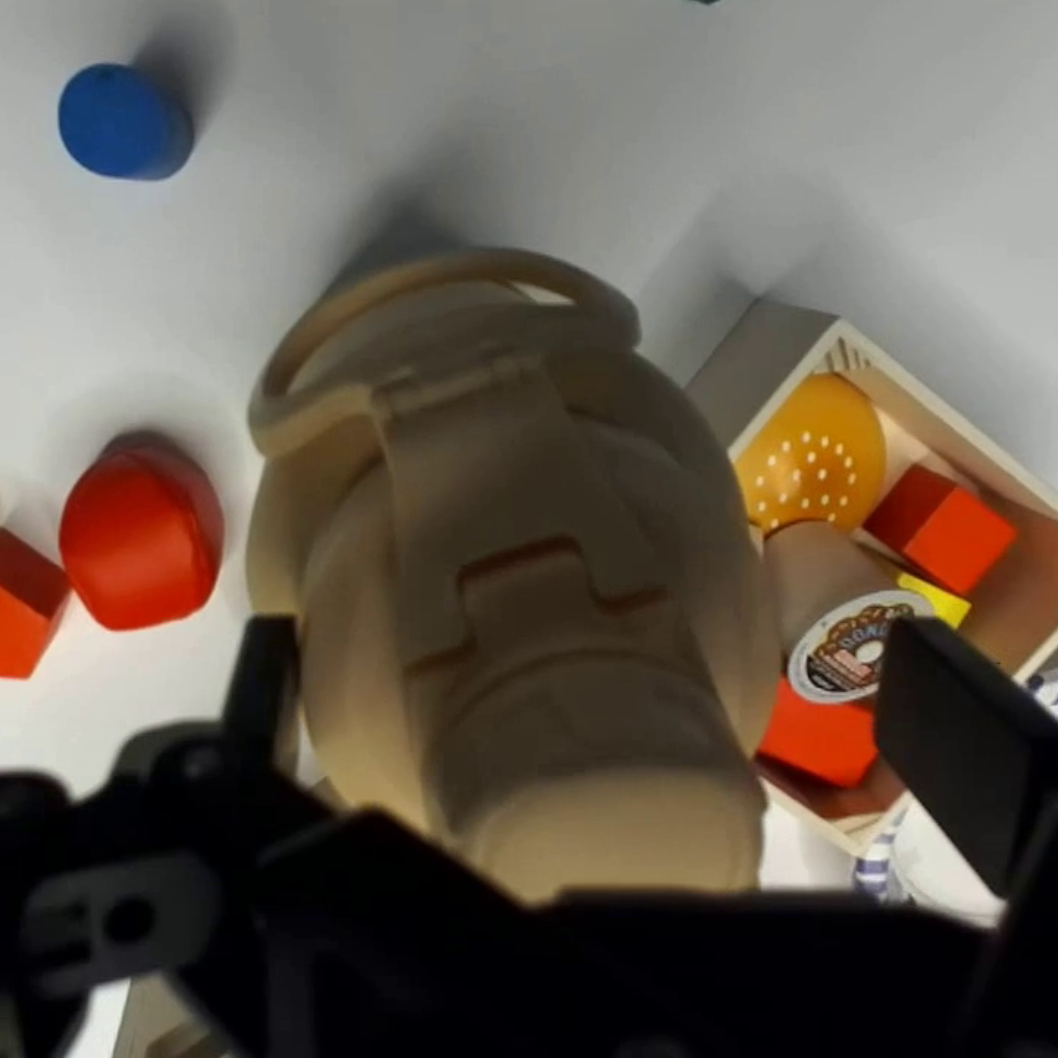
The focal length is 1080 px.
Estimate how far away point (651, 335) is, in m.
0.386
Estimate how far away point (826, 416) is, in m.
0.368
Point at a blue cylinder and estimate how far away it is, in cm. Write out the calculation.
Pixel: (128, 137)
Opposite edges: (126, 66), (126, 178)
Size in the image = 178 - 66 = 112 px
True size ≈ 3.1 cm
Depth = focal length · true size / size in the image = 1080 · 3.1 / 112 = 29.9 cm
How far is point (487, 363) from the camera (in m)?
0.154
